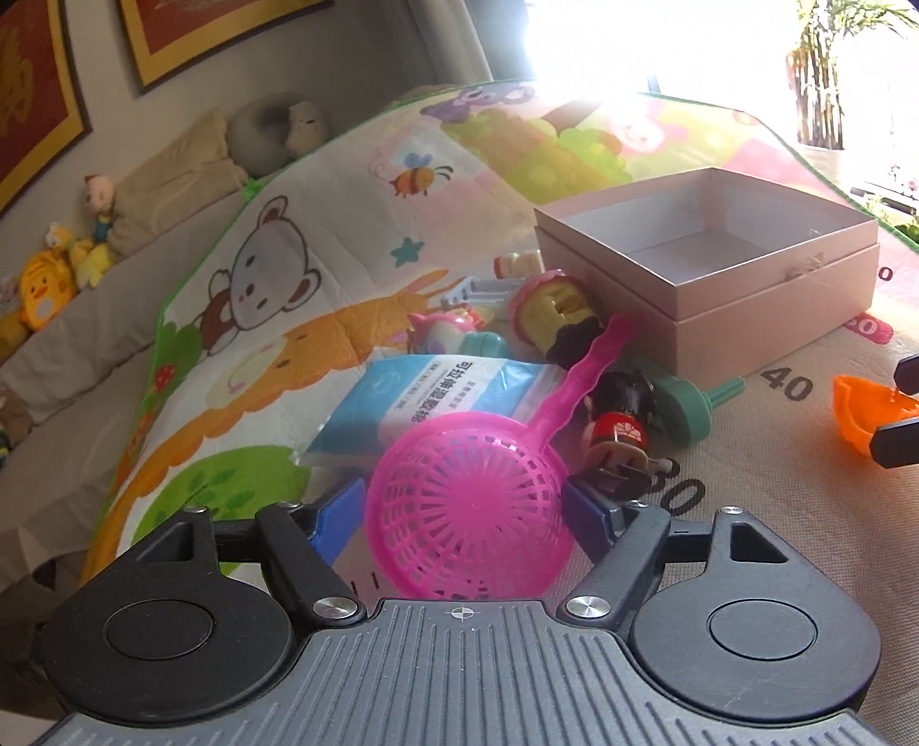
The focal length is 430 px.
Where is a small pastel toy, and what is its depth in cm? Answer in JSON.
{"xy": [553, 317], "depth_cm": 23.4}
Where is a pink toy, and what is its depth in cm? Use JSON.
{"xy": [464, 506], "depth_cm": 12.4}
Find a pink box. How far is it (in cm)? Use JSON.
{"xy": [732, 270], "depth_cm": 16.4}
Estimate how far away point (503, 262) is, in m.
0.37
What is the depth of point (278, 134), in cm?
102.3
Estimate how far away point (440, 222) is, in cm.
50.9
